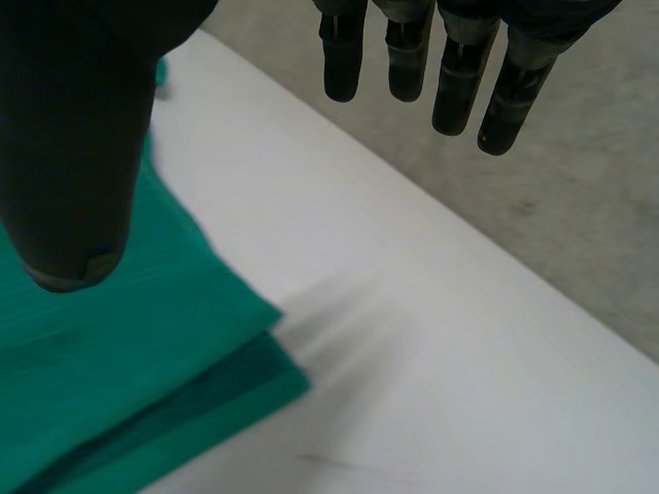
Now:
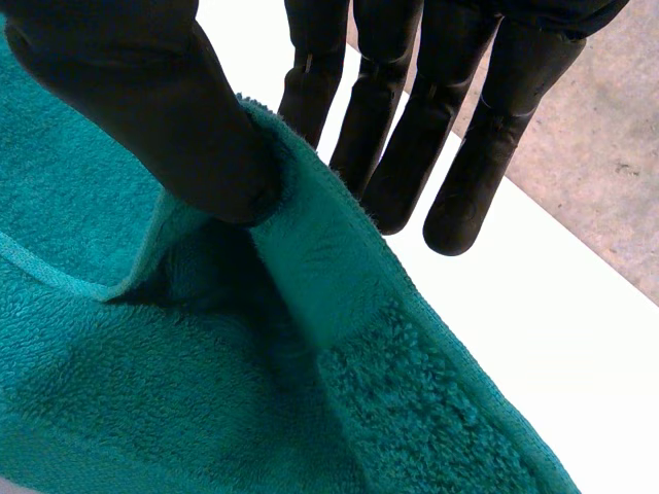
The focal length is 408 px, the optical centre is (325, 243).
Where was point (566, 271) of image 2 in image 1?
[632, 394]
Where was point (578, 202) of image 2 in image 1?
[631, 311]
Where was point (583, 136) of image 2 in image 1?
[627, 248]
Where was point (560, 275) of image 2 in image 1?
[627, 401]
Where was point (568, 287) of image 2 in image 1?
[638, 416]
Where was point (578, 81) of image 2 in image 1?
[615, 197]
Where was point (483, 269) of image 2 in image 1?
[547, 408]
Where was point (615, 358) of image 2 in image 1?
out of view
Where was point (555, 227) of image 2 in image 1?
[610, 339]
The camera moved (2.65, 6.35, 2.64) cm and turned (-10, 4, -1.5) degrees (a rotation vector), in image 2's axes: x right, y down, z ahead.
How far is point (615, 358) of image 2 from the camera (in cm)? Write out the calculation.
Match in image 1: out of view, so can't triangulate
Depth by eye ≈ 38.6 cm
